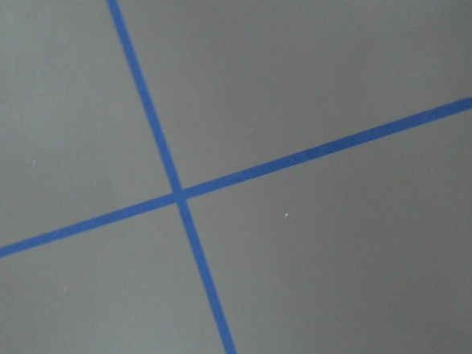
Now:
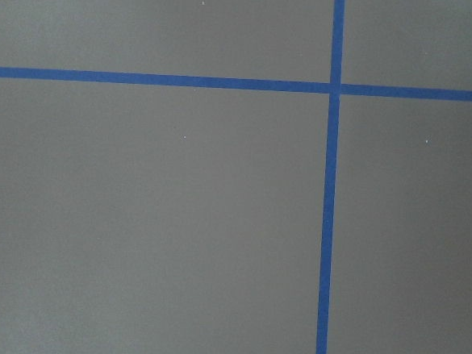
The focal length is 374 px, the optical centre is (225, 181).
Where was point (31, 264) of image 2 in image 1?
out of view
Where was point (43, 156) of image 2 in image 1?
out of view
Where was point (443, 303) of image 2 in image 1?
[383, 342]
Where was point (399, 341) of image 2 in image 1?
out of view
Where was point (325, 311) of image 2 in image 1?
out of view
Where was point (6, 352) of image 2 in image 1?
out of view
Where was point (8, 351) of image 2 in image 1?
out of view
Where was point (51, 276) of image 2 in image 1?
out of view
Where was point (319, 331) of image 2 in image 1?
out of view
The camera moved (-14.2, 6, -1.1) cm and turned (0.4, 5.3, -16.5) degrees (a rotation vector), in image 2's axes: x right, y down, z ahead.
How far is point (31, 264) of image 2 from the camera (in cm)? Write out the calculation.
Match in image 1: out of view, so can't triangulate
Depth by eye ≈ 36.0 cm
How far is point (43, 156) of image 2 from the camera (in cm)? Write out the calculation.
Match in image 1: out of view, so can't triangulate
Depth by eye ≈ 35.9 cm
